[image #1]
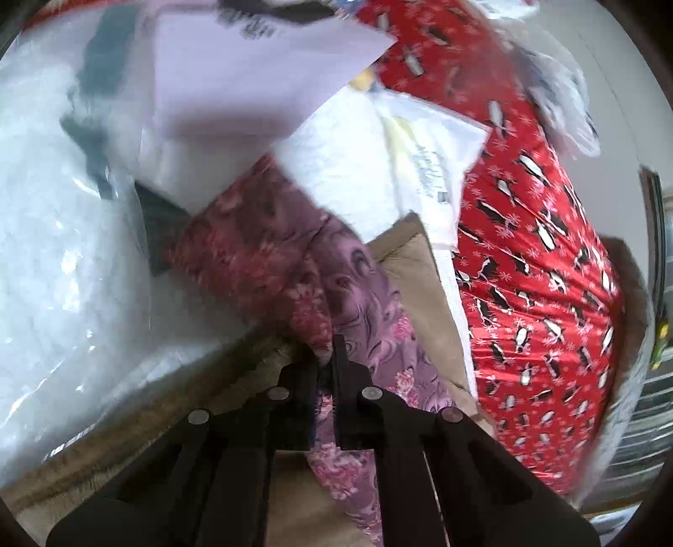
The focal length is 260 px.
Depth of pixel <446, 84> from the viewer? Its depth is about 232 mm.
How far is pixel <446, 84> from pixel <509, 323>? Best guess: 346 mm.
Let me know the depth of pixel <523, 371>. Looks like 316 mm.
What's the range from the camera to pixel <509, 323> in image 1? I'd estimate 315 mm.
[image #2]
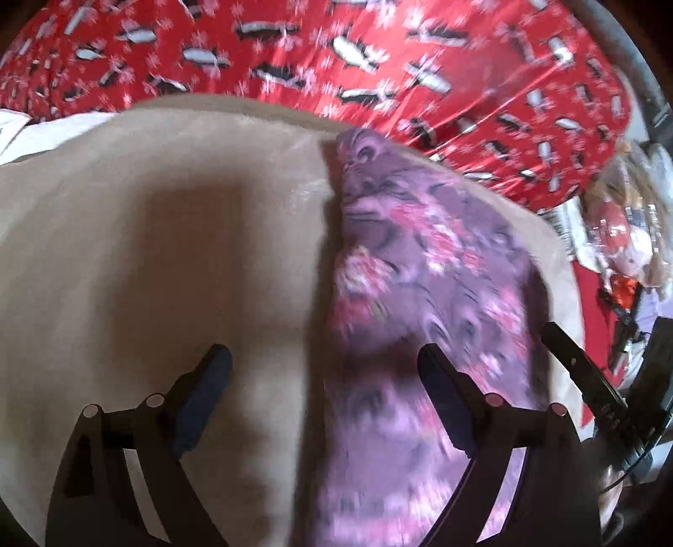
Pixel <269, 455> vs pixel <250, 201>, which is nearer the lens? Pixel <269, 455> sits closer.
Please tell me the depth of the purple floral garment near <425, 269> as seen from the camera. Its depth is about 129 mm.
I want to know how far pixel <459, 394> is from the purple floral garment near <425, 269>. roughly 71 mm
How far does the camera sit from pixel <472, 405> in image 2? It's roughly 67 mm from the lens.
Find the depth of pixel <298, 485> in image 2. Estimated at 110 mm.
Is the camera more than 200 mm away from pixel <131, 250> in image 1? no
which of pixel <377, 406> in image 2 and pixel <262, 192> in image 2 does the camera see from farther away That would be pixel <262, 192> in image 2.
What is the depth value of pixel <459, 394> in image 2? Depth: 74 mm.
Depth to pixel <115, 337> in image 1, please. Looks like 83 mm.
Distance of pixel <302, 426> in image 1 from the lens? Maybe 72 mm.
